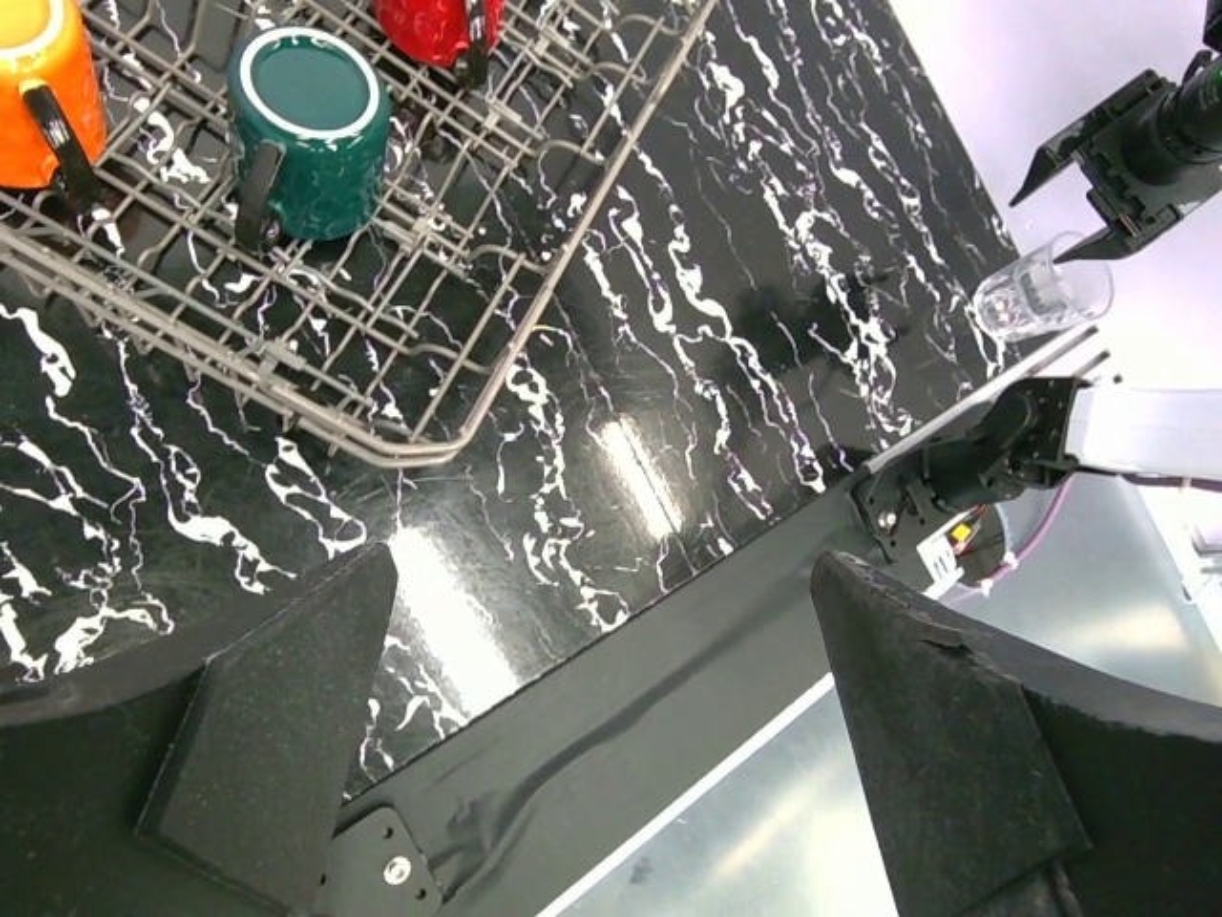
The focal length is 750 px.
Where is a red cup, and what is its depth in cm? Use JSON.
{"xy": [430, 29], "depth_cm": 49.3}
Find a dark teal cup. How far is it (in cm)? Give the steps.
Position in the image: (308, 100)
Edges: (231, 140), (389, 132)
Apparent size = √((389 − 231)² + (140 − 132)²) = 158 px
Actual size ≈ 8.5 cm
Depth = focal length × actual size ÷ apparent size = 750 × 8.5 ÷ 158 = 40.3 cm
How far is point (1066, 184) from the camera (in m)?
0.744
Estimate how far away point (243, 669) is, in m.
0.087
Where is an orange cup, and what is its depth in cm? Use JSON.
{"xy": [52, 119], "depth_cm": 35.5}
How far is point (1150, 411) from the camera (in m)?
0.471
